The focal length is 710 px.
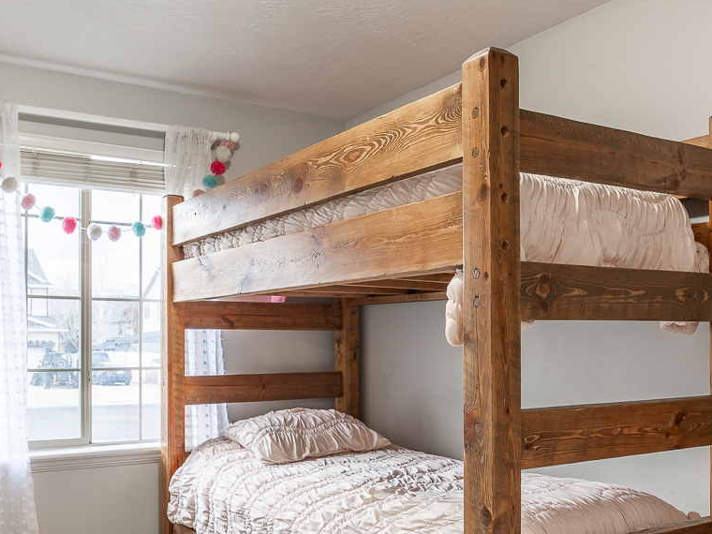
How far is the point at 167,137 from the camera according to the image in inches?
143

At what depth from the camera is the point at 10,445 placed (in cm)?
294

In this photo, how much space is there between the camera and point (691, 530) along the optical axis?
2.22 meters

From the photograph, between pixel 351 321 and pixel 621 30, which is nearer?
pixel 621 30

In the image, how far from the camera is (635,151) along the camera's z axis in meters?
2.19

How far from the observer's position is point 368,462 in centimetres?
307

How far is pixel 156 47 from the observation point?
10.5ft

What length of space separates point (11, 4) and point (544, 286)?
225 centimetres

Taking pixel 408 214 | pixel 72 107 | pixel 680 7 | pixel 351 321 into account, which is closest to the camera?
pixel 408 214

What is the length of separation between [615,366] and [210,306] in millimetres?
1802

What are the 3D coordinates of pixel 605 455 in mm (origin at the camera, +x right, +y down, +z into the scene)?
(666, 526, 2052)

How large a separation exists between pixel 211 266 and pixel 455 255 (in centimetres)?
138

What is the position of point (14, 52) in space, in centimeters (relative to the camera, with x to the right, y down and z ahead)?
(-157, -98, 314)

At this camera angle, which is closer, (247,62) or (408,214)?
(408,214)

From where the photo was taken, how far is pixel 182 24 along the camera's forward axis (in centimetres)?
298

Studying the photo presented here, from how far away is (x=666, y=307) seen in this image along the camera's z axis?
2.24m

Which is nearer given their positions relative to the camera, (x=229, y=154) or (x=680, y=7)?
(x=680, y=7)

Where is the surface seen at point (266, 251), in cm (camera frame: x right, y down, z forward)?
(-34, -5, 263)

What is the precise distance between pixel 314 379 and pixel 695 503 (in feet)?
6.11

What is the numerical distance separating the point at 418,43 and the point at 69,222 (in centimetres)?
182

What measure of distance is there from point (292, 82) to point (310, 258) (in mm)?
1649

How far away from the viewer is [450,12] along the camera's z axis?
3.07m

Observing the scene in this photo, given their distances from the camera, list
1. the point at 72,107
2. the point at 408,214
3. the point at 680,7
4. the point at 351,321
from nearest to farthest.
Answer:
the point at 408,214
the point at 680,7
the point at 72,107
the point at 351,321
